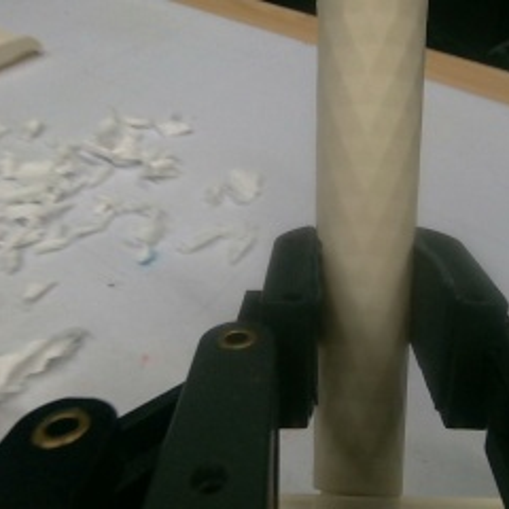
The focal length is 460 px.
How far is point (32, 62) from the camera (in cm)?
38.1
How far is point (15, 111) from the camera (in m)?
0.333
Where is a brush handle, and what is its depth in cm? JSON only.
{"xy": [367, 213], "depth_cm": 8.8}
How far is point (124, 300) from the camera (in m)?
0.226
